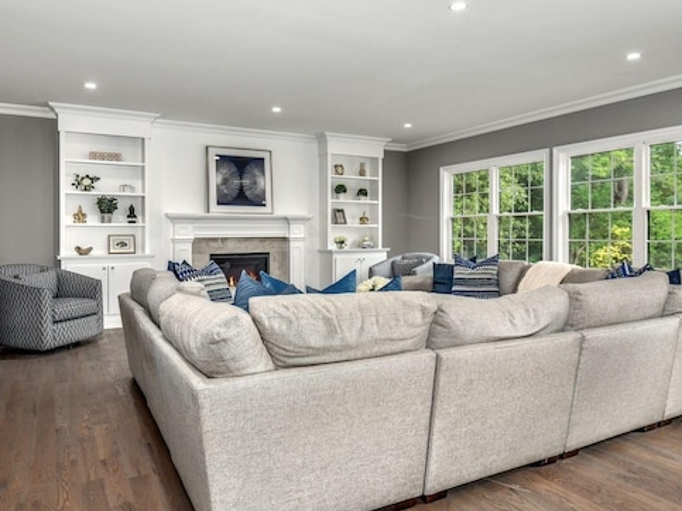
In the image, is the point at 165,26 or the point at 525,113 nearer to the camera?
the point at 165,26

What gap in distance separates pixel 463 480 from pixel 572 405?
69 cm

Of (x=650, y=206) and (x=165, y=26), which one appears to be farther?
(x=650, y=206)

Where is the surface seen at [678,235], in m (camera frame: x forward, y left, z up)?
(5.18, -3.26, 0.20)

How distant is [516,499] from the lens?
2188 mm

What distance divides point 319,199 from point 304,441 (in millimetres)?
6215

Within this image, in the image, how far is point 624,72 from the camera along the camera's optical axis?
15.7 ft

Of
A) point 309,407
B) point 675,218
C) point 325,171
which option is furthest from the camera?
point 325,171

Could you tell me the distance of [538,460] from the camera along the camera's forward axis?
97.0 inches

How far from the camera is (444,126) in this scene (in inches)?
282

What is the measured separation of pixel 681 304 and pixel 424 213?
5.60m

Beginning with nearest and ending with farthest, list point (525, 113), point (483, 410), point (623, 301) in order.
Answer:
point (483, 410)
point (623, 301)
point (525, 113)

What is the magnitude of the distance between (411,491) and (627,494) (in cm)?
94

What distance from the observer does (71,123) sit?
5984 millimetres

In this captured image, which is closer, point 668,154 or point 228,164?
point 668,154

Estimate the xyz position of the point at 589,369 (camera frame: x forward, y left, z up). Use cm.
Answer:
(249, -116, -53)

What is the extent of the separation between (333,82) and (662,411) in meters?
3.75

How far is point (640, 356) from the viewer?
2.70 meters

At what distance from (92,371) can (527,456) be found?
11.1 feet

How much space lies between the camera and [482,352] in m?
2.14

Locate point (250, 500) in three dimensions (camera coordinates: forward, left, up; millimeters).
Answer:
(1739, 297, -805)

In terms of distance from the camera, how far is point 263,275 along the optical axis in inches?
105

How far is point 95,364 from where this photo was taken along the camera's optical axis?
175 inches
